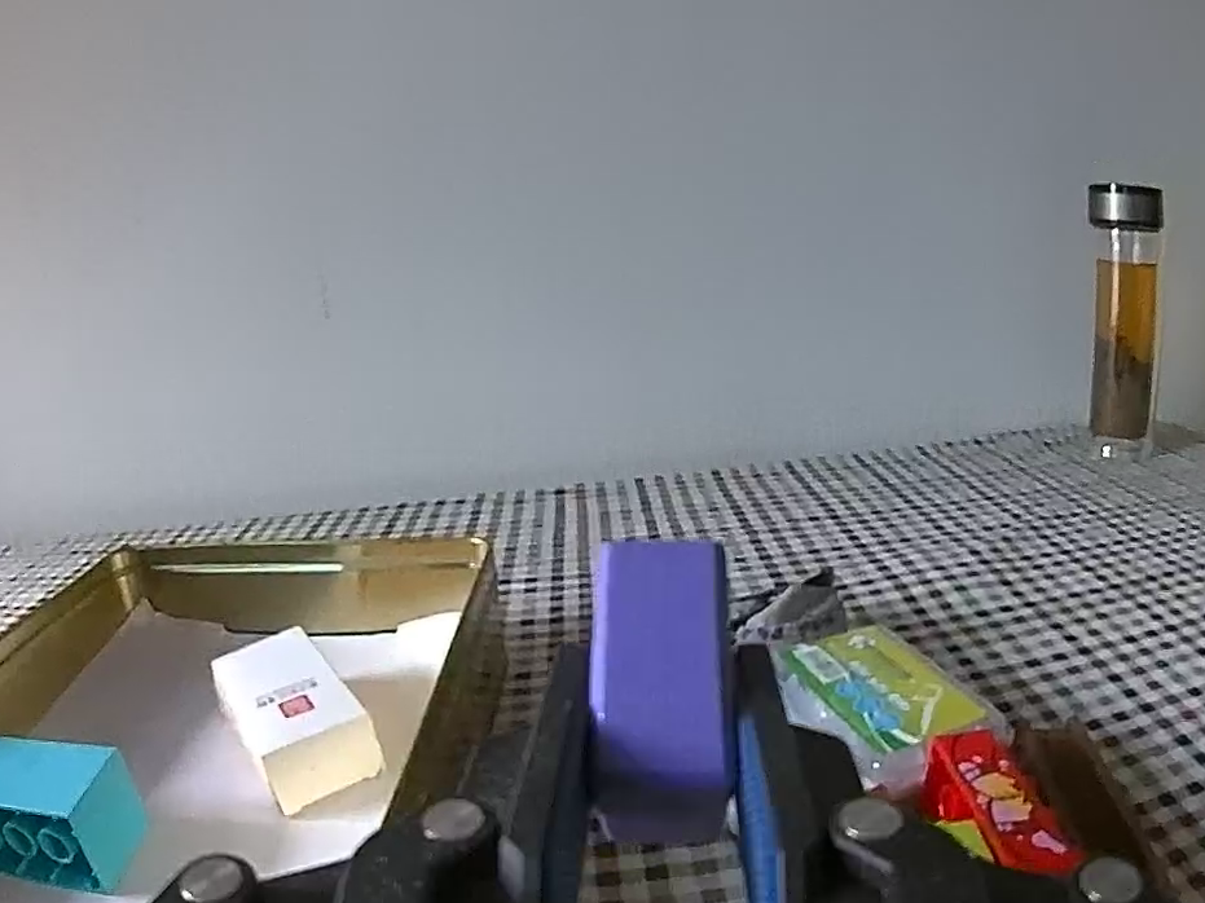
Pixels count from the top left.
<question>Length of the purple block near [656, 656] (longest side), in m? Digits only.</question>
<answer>0.044</answer>
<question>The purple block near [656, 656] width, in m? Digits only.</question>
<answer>0.018</answer>
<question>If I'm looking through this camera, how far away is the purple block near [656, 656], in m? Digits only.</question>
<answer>0.104</answer>
